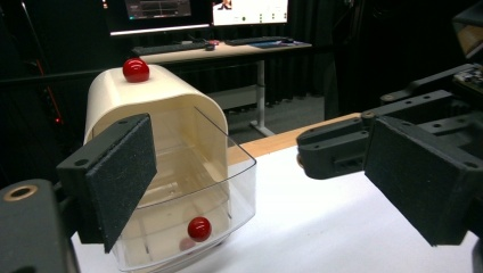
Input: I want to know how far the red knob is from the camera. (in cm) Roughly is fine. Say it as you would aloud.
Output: seventeen centimetres
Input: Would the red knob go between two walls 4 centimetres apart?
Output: yes
